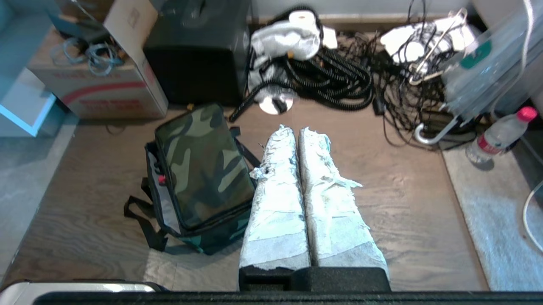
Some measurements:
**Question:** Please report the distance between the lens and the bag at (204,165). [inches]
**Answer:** 25.2 inches

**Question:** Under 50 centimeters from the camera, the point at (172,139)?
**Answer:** no

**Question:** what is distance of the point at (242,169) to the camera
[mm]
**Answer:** 626 millimeters

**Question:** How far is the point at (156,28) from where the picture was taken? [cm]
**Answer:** 77.5 centimeters

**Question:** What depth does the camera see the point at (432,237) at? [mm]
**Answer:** 708 millimeters

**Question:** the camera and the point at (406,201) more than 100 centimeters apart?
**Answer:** no

